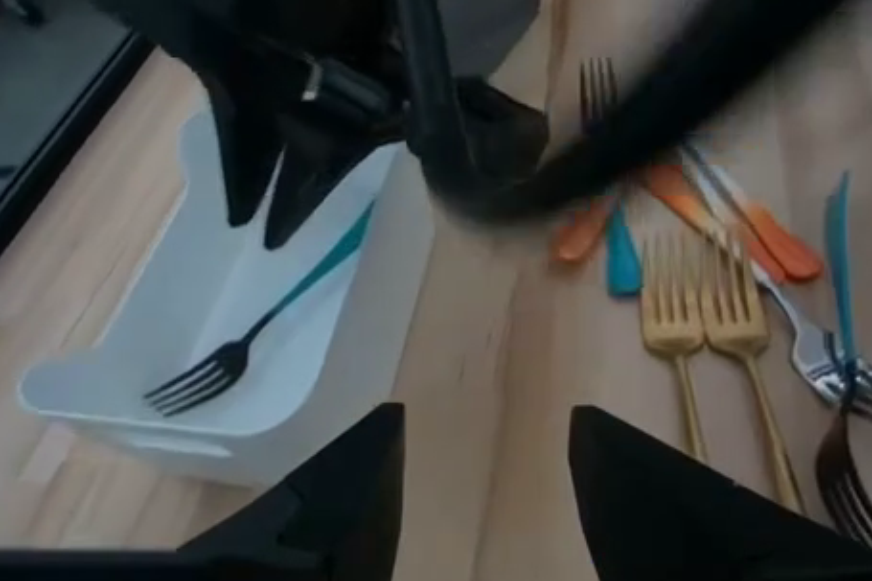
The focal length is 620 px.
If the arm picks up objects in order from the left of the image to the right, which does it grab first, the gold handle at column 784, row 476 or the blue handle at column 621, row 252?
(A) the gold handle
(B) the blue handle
B
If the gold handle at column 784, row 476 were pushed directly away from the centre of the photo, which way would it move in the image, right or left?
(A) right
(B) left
A
